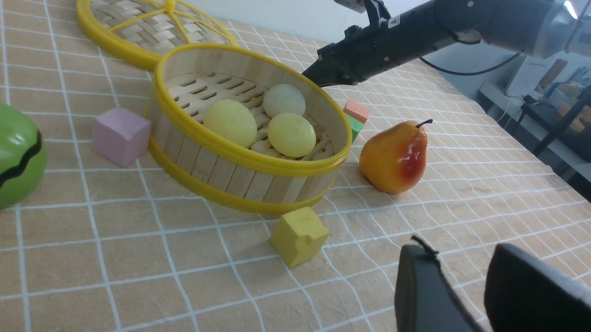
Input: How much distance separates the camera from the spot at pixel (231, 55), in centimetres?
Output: Approximately 52.0 cm
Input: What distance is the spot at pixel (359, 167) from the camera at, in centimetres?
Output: Approximately 54.5 cm
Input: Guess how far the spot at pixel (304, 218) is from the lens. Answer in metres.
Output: Approximately 0.376 m
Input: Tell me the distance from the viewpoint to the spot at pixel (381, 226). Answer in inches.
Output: Approximately 18.8 in
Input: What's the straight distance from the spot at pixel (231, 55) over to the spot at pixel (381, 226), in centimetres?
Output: Approximately 27.8 cm
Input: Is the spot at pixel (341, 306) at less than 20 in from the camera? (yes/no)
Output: Yes
